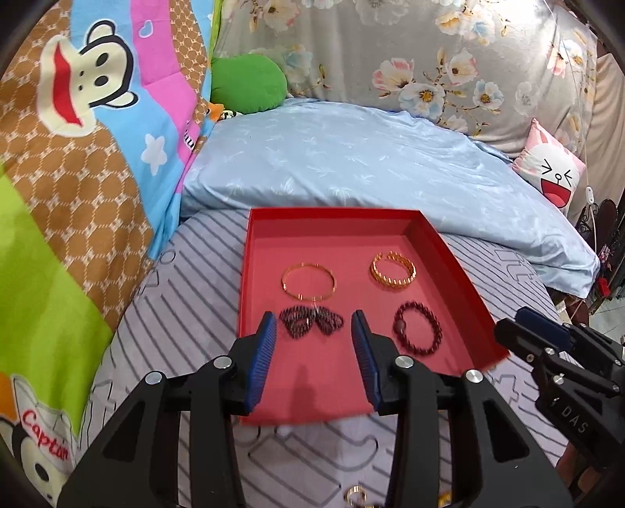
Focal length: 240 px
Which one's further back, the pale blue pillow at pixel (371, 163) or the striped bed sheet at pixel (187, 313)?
The pale blue pillow.

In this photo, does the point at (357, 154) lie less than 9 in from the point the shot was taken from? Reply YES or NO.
NO.

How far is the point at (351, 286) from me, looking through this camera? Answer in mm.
Approximately 277 mm.

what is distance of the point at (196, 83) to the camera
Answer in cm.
Approximately 37.3 cm.

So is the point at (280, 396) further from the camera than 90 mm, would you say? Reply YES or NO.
YES.

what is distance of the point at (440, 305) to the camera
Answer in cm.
Approximately 26.1 cm.

